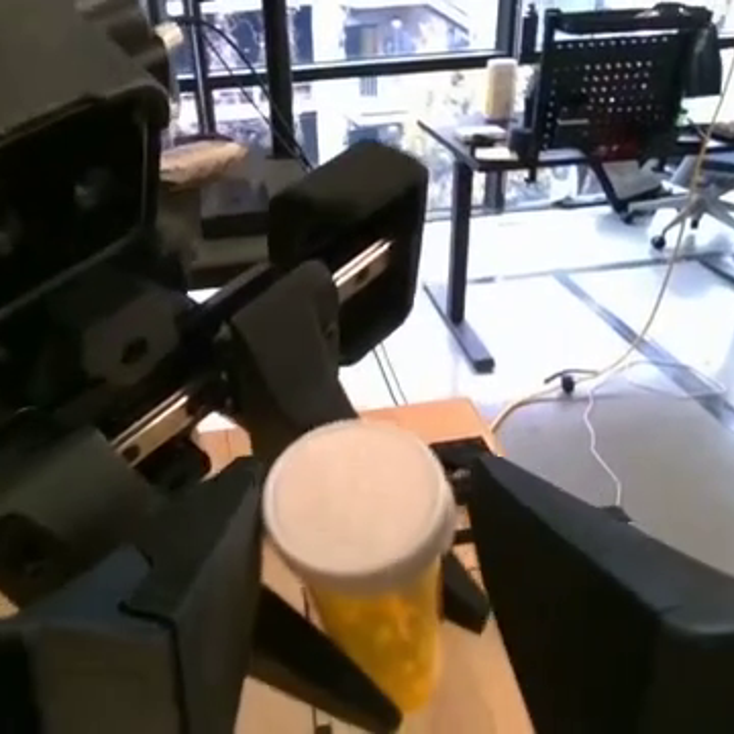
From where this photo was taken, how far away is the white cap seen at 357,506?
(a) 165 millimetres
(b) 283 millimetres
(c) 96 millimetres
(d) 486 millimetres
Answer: c
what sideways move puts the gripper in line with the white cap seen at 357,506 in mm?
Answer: 4 millimetres left
